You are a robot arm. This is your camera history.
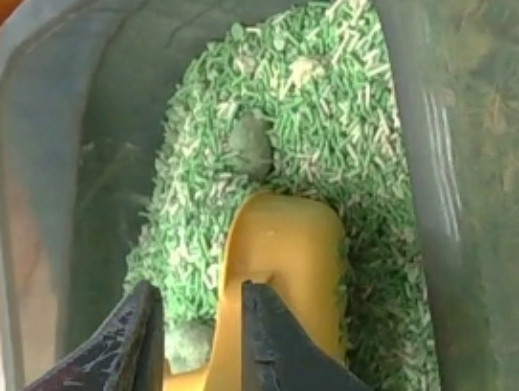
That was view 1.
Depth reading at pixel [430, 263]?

12.0 centimeters

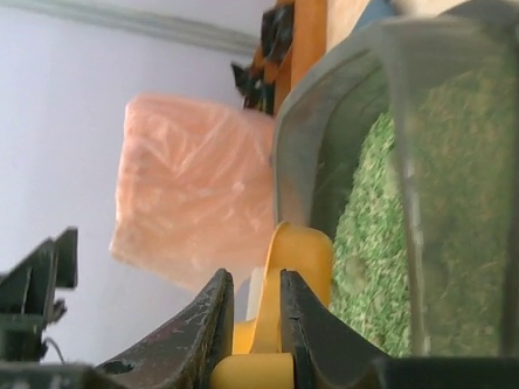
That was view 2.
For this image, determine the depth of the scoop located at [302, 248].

21.3 centimeters

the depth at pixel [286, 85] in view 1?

27.0 centimeters

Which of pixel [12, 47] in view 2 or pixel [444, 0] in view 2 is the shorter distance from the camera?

Pixel [444, 0] in view 2

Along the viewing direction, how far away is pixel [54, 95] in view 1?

29.5 centimeters

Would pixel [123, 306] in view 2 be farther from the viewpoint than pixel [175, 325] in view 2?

Yes

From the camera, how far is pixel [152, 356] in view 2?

7.9 centimeters

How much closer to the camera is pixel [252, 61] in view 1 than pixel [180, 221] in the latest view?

26.7 centimeters

